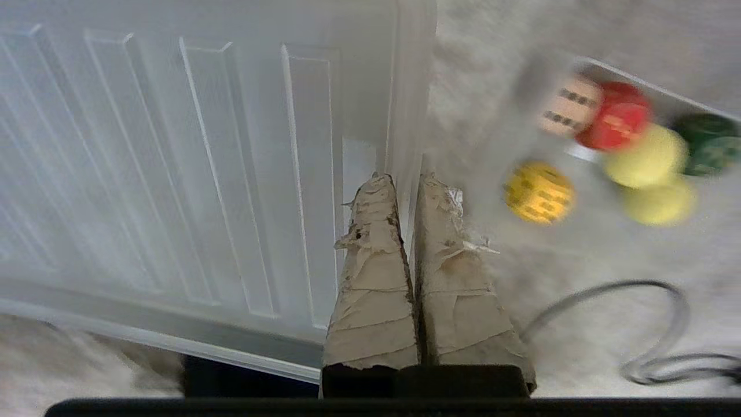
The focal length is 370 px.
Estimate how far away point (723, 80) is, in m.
0.365
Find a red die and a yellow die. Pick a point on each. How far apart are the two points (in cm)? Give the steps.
Red die: at (613, 132), depth ≈ 33.0 cm
Yellow die: at (539, 197), depth ≈ 37.1 cm
Offset in the image plane ≈ 7.5 cm
Depth offset = 37.1 − 33.0 = 4.1 cm
Total distance = √(offset in the image plane² + depth offset²) = √(7.5² + 4.1²) = 8.5 cm
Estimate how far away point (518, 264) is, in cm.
50.8
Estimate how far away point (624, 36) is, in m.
0.329
